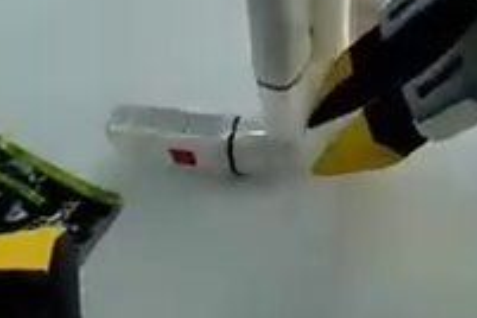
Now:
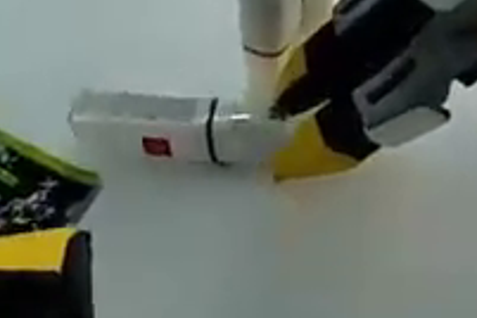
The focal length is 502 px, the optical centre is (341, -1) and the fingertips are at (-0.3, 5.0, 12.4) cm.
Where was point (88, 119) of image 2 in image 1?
[126, 130]
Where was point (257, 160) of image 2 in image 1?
[279, 169]
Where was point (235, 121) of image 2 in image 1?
[254, 137]
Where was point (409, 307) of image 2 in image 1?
[420, 312]
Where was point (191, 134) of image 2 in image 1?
[214, 147]
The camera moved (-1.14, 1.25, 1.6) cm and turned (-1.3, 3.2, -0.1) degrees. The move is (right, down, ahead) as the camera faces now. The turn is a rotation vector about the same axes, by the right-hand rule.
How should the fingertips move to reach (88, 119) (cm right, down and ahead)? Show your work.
Match in image 1: (126, 130)
Lens distortion: too large to triangulate
Depth ≈ 24.3 cm
Right of the camera ≈ -13.7 cm
Down from the camera ≈ 6.5 cm
Offset = (right, down, depth) - fingertips = (-13.7, 6.5, 24.3) - (-0.3, 5.0, 12.4) = (-13.4, 1.5, 11.9) cm
Between the fingers? no
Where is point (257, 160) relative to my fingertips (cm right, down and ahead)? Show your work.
Match in image 1: (279, 169)
Lens distortion: small
Without the rotation = (279, 169) rotated by (1.3, -3.2, 0.1) degrees = (251, 158)
Shift in x = 251 - 257 = -6 px, too small to triangulate
Depth ≈ 25.2 cm
Right of the camera ≈ -4.4 cm
Down from the camera ≈ 8.4 cm
Offset = (right, down, depth) - fingertips = (-4.4, 8.4, 25.2) - (-0.3, 5.0, 12.4) = (-4.1, 3.4, 12.8) cm
Between the fingers? no
